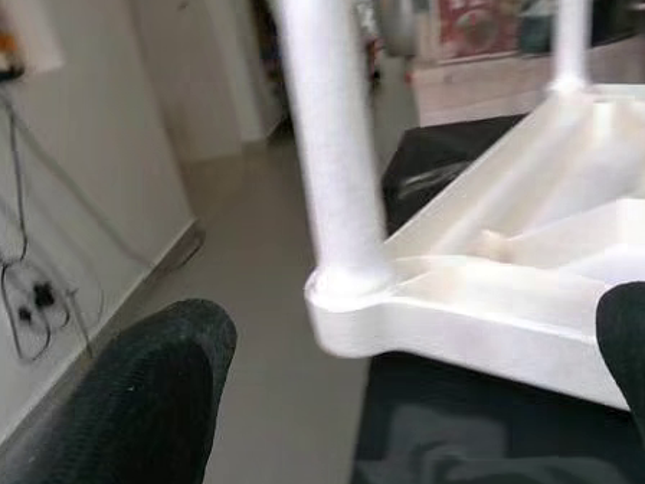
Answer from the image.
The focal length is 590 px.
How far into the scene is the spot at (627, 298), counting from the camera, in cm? ~9 cm.
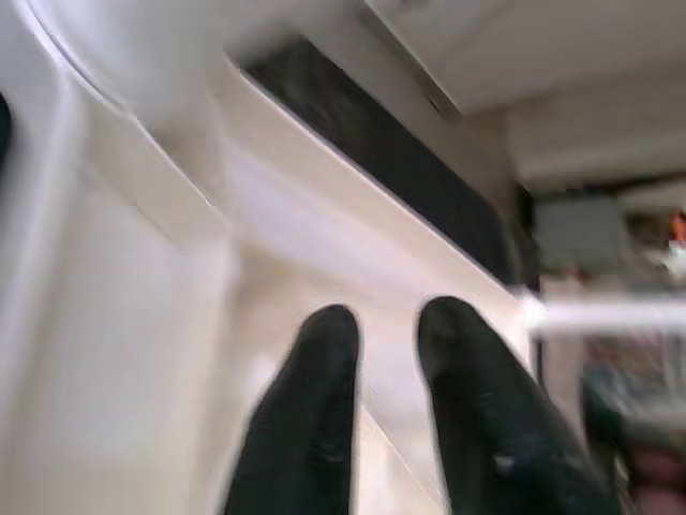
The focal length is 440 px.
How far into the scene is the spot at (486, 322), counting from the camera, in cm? ~8 cm.
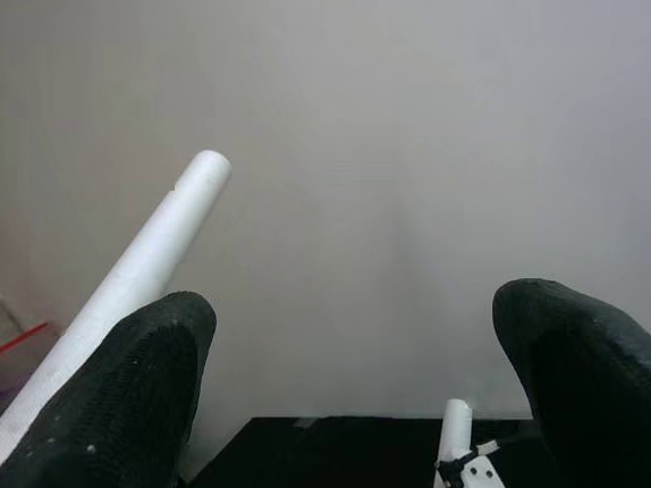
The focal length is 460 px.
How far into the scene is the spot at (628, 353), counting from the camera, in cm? ~7 cm.
